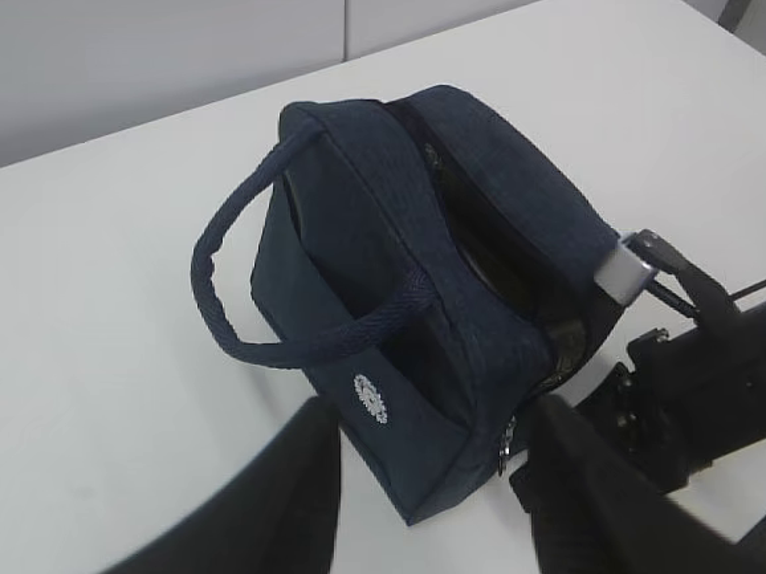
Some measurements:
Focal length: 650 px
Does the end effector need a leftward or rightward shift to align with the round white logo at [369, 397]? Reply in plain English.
Relative to the end effector, the round white logo at [369, 397] falls on the left.
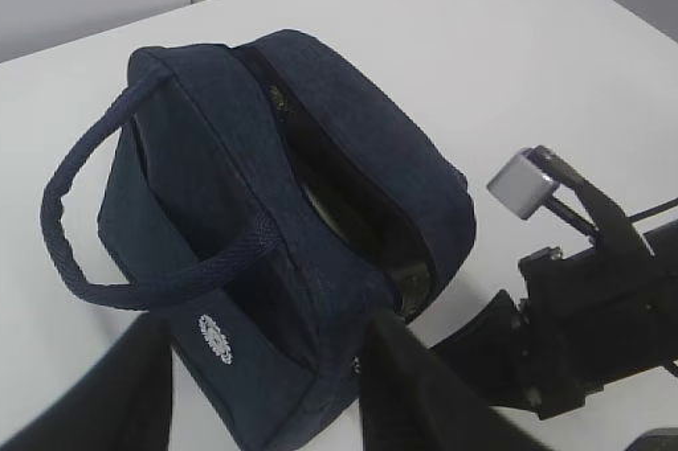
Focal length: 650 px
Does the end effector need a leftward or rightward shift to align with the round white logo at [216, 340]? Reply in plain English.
Relative to the end effector, the round white logo at [216, 340] falls on the left.
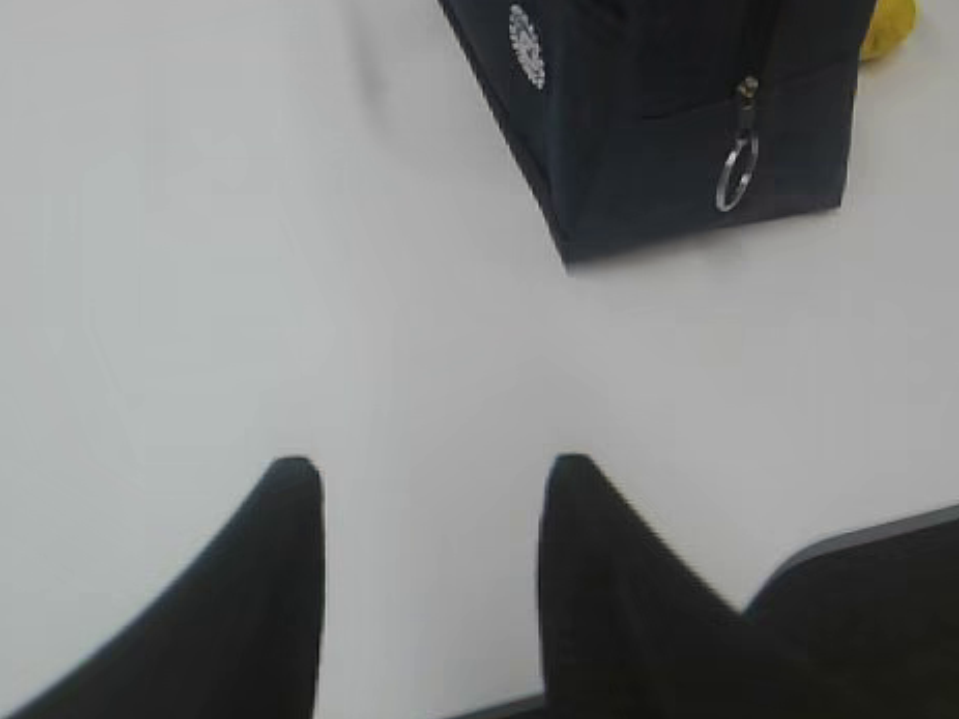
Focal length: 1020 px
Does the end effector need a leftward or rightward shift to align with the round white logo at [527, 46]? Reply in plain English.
Relative to the end effector, the round white logo at [527, 46] falls on the right.
